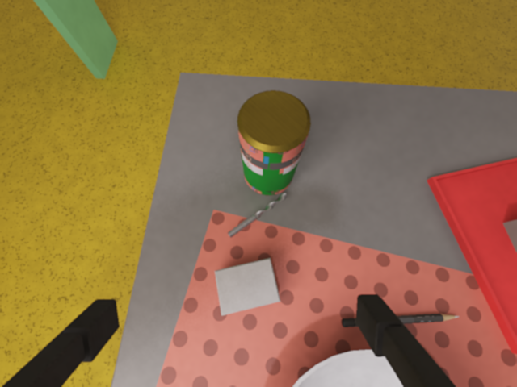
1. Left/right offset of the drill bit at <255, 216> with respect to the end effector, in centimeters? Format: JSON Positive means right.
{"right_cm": 0.6}
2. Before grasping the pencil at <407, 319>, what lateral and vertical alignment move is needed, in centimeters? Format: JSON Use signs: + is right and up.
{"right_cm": 17.1, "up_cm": -11.3}
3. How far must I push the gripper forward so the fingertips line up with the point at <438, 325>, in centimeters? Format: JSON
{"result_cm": 14.7}
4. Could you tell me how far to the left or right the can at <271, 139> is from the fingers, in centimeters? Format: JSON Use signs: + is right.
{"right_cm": 2.1}
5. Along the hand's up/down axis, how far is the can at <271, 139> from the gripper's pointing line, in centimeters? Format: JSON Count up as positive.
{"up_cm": 7.7}
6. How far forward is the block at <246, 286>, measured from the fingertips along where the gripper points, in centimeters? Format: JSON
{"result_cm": 13.9}
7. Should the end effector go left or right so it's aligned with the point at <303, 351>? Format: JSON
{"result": "right"}
